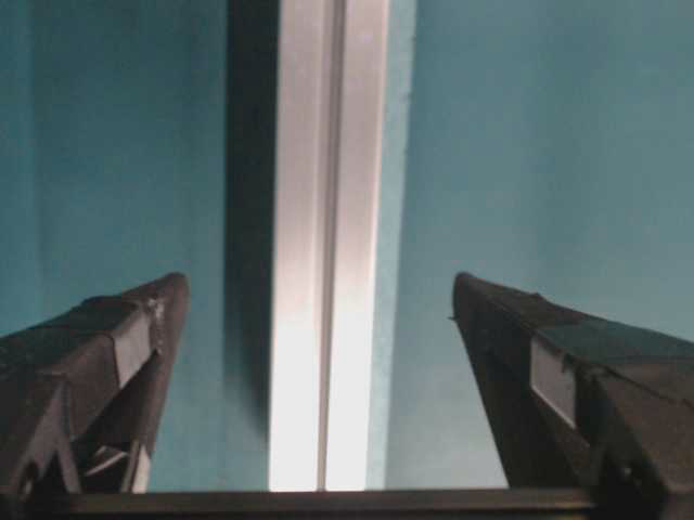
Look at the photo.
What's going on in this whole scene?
A gripper is open, with one finger on each side of the view. Between them, a light silvery strip with a groove runs up and down in front of smooth blue-green surfaces. Nothing is being held at the moment.

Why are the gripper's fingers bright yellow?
They aren't yellow; they're mostly dark, close to black.

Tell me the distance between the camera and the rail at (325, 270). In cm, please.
approx. 22.6 centimeters

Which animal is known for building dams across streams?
The beaver.

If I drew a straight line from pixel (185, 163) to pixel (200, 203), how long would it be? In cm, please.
approx. 1.6 centimeters

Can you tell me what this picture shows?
It shows a pale, metallic-looking strip with a groove along it, seen between two gripper fingers against a blue-green background.

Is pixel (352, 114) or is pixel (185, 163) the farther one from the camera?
pixel (185, 163)

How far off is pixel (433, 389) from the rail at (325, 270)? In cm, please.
approx. 7.6 centimeters

